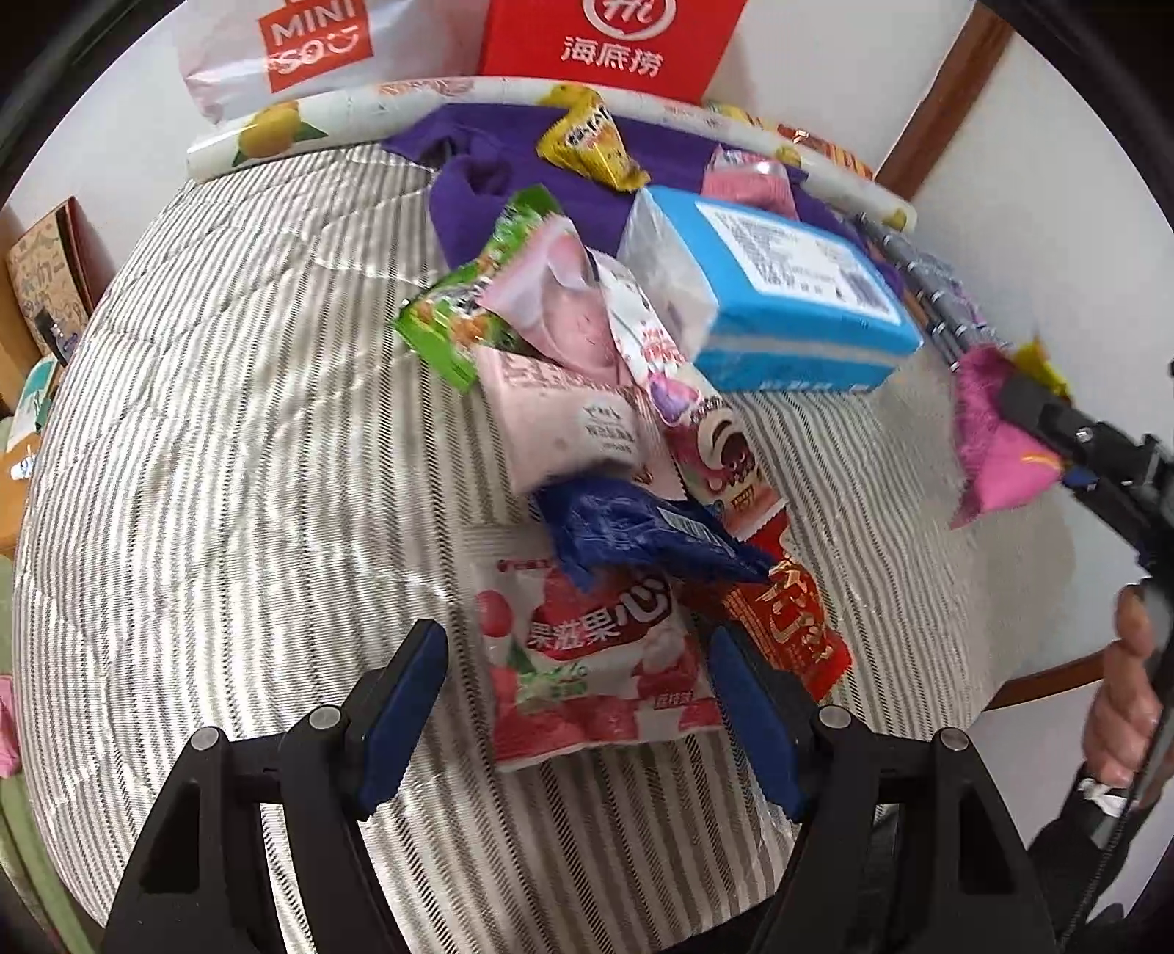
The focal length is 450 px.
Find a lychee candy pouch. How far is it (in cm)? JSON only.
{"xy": [588, 662], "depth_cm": 11.7}
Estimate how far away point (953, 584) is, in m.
0.195
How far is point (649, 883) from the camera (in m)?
0.109
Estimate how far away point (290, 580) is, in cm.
12.3
